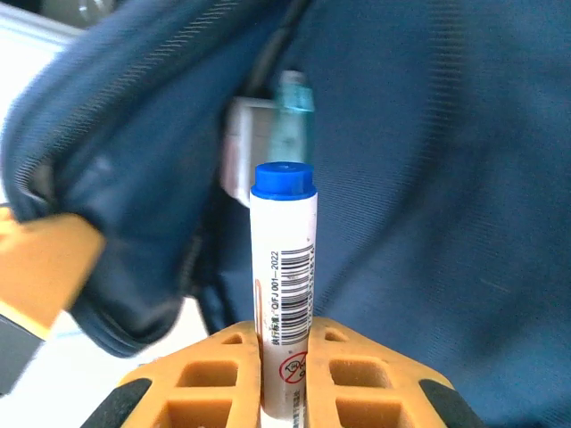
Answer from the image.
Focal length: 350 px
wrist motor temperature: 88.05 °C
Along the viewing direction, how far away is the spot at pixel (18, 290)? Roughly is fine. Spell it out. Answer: eleven centimetres
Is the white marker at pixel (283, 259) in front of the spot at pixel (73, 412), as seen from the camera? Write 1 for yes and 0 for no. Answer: 1
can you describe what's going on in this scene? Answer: an orange gripper is at the bottom of the view with a white and blue marker between its fingers. behind it is dark blue fabric that looks like a bag or pouch, with a couple of blurry small items on it. another orange piece shows at the left edge.
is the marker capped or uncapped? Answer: the marker is capped.
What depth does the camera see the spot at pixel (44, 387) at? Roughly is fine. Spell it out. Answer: sixty centimetres
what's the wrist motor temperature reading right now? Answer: 88.05 °C
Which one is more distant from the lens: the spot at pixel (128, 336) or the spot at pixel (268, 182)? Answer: the spot at pixel (128, 336)
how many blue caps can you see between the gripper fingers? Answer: there's just one blue cap.
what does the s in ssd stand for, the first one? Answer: solid
